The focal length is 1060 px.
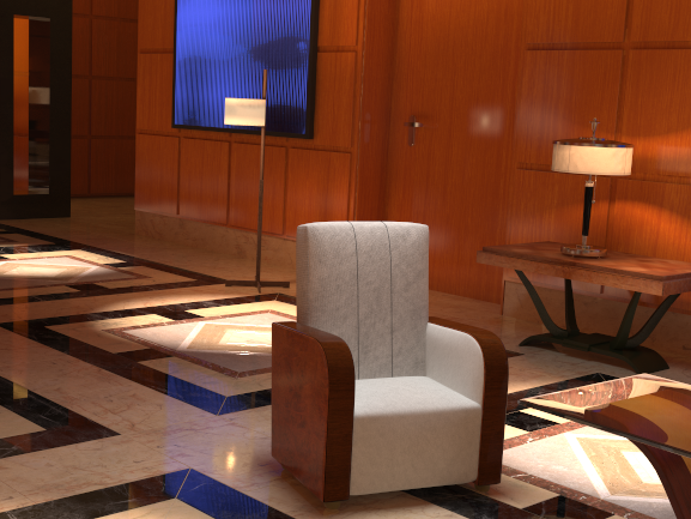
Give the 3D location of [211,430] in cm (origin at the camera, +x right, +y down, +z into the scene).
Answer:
(-58, 74, 457)

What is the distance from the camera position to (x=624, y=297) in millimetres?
6812

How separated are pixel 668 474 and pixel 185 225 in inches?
299

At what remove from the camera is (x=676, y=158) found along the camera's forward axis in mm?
6501

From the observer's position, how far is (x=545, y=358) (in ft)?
20.6

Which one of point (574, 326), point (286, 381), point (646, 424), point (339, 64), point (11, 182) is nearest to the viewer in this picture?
point (646, 424)

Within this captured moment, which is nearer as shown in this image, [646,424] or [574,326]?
[646,424]

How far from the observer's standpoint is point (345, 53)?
335 inches

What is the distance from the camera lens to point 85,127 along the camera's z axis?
14.3 m

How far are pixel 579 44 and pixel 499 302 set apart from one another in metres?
2.04

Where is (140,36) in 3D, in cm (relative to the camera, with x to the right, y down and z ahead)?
(-205, -223, 1061)

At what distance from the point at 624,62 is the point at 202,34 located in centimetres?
440

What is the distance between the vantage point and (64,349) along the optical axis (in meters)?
5.88

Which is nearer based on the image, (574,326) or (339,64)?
(574,326)

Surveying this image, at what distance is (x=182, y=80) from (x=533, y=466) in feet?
21.9

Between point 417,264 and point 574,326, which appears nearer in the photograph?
point 417,264

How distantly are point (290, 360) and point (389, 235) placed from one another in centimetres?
65

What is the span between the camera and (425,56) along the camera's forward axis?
839 cm

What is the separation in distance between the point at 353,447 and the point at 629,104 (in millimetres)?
3823

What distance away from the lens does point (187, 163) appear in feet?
33.4

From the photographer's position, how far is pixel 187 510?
12.0 ft

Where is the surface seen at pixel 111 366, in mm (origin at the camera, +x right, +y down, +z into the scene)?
(-1237, 565, 5575)

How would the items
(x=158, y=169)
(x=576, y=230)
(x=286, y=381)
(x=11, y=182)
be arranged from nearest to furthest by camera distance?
1. (x=286, y=381)
2. (x=576, y=230)
3. (x=158, y=169)
4. (x=11, y=182)
